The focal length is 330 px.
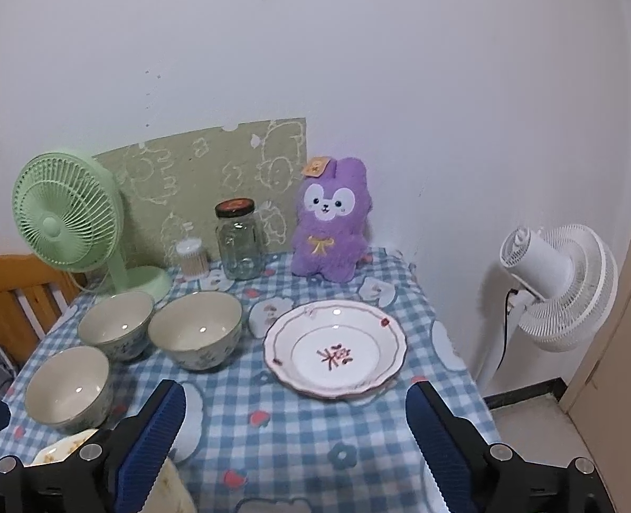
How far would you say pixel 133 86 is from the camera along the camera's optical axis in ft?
1.631

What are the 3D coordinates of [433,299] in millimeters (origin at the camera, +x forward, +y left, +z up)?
(771, -295, -101)

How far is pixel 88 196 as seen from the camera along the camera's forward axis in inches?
14.91

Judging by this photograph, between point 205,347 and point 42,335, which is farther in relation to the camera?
point 42,335

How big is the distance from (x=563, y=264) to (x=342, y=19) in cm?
63.4

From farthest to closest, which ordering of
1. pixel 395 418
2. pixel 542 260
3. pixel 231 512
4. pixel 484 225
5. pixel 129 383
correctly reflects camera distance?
pixel 484 225 > pixel 542 260 > pixel 129 383 > pixel 395 418 > pixel 231 512

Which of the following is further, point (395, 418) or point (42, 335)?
point (42, 335)

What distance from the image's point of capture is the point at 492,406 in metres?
1.045

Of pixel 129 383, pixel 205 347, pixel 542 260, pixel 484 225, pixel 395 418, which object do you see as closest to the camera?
pixel 395 418

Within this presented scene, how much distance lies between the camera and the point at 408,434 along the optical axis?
0.293m

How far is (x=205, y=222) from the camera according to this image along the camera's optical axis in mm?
639

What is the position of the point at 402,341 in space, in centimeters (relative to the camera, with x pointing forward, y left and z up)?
(38.3, -10.8, -10.3)

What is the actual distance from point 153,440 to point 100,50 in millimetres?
710

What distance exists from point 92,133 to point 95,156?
0.051 m

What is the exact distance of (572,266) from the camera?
1.722ft

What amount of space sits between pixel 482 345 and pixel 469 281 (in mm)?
259

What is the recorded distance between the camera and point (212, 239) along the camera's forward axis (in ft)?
2.155

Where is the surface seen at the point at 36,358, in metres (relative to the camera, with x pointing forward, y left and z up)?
(0.395, 0.492, -0.163)

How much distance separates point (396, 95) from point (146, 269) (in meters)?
0.618

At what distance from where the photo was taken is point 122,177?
1.881 feet

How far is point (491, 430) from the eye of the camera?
0.924 ft

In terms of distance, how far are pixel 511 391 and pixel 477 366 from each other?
32.5 cm

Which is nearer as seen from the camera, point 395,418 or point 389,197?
point 395,418
